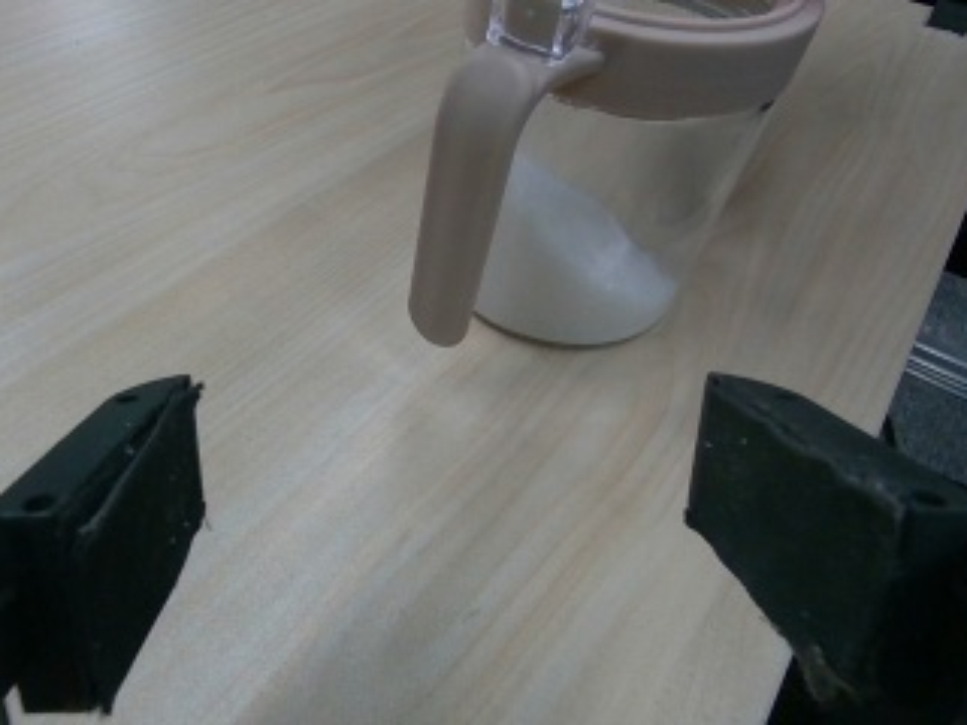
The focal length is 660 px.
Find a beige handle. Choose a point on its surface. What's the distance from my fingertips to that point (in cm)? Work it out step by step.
Where the fingertips would meet: pixel (452, 406), depth ≈ 11.4 cm
Beige handle: pixel (506, 80), depth ≈ 12.4 cm
Forward = object depth - fingertip depth = 12.4 - 11.4 = 1.0 cm
Right of the fingertips ≈ 1.1 cm
Down from the fingertips ≈ -6.1 cm
Total distance = √(forward² + right² + down²) = √(1.0² + 1.1² + (-6.1)²) = 6.3 cm
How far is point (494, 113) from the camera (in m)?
0.125
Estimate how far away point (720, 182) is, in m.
0.172
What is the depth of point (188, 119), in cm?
27.4
